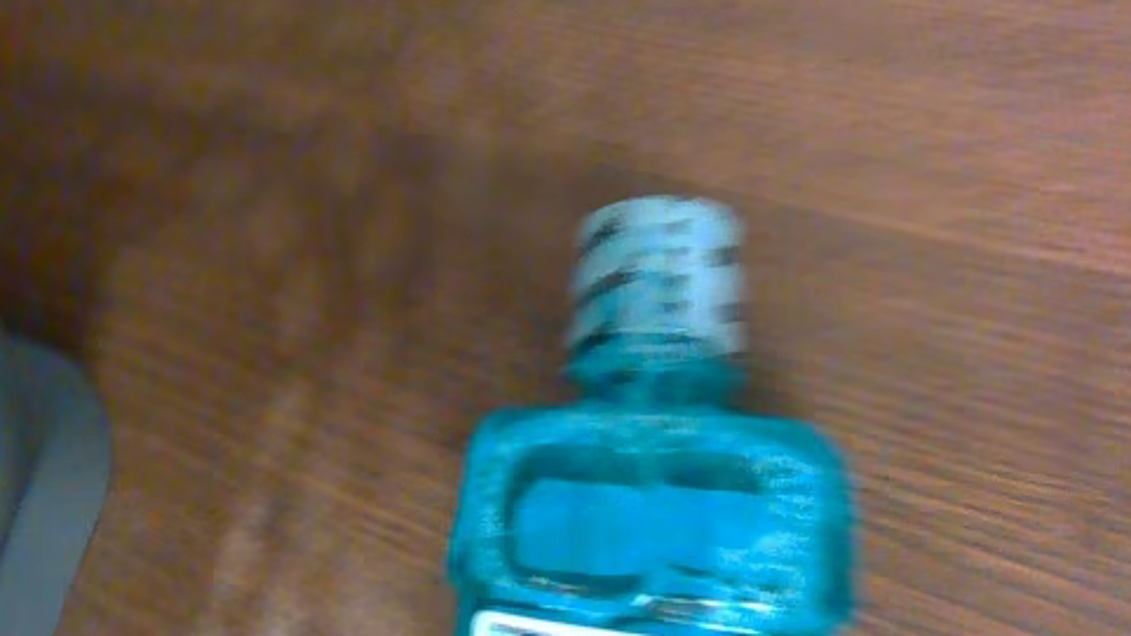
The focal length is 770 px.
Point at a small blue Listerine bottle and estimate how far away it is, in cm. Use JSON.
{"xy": [651, 533], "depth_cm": 12.9}
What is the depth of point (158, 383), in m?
0.219
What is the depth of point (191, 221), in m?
0.226
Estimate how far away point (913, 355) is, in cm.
15.5
